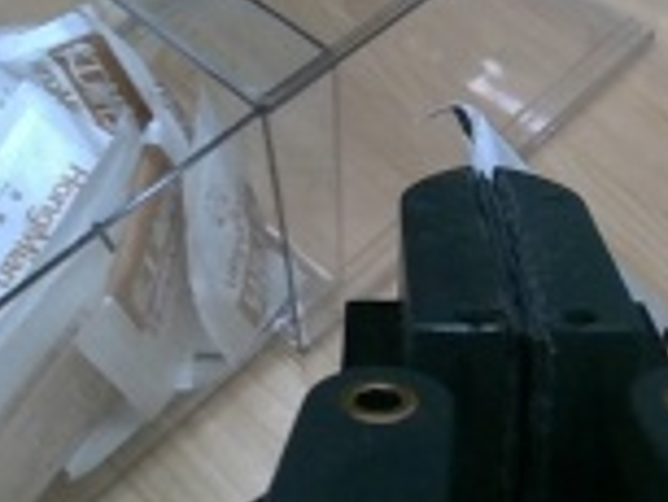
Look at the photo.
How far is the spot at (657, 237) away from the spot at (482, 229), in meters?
0.220 m
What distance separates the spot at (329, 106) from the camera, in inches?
8.4 in
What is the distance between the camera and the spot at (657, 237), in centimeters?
30.3 cm
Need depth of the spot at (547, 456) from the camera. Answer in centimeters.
8.0 cm
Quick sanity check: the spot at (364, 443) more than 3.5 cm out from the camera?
yep
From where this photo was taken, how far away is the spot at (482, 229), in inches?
4.0 in
